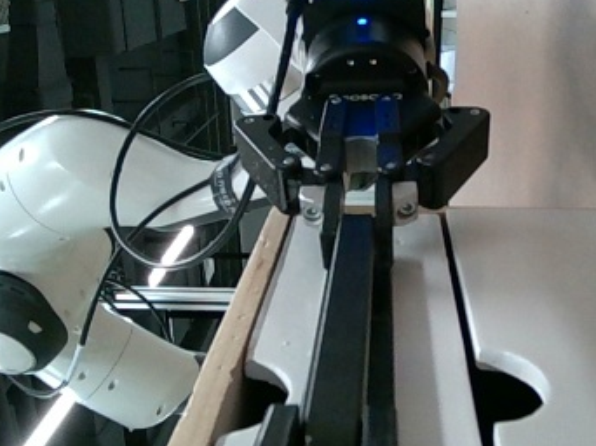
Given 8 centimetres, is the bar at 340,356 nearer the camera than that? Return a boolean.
false
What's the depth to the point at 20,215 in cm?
55.7
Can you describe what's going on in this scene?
A robot arm holds its two-fingered gripper over some flat panels with curved notches cut into them, next to a wooden edge. Long dark bars run from the bottom of the view up towards the gripper, and a cable loops beside the arm. The background on the left is dark, with bright strip lights.
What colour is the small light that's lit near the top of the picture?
The small light is blue.
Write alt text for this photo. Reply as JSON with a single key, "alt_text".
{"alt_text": "A robot arm with a black gripper reaching over pale panels with rounded cutouts, seen from a camera close to a second set of jaws."}
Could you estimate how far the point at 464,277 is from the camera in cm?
27.9
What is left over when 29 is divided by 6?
A remainder of 5
